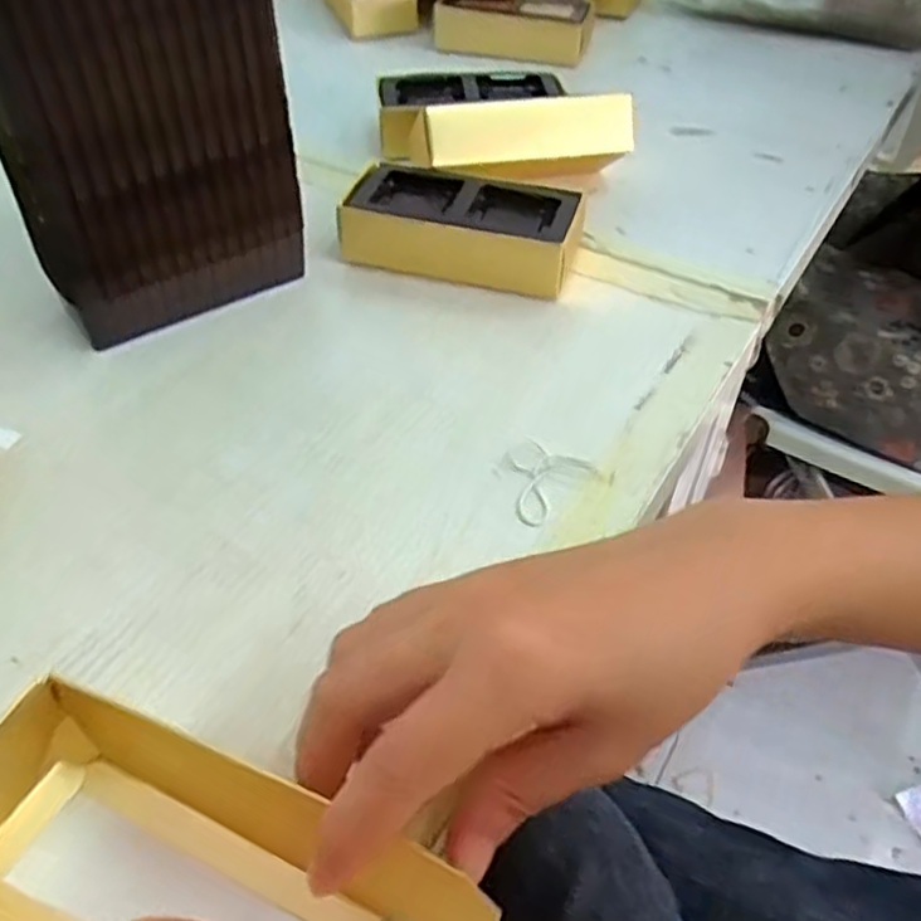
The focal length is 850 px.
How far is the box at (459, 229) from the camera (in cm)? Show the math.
Edges: (337, 209), (578, 248)
Actual size ≈ 12.7 cm
Size in the image = √((578 − 337)² + (248 − 209)²) = 244 px
Distance from the camera = focal length × actual size / size in the image = 850 × 12.7 / 244 = 44.2 cm
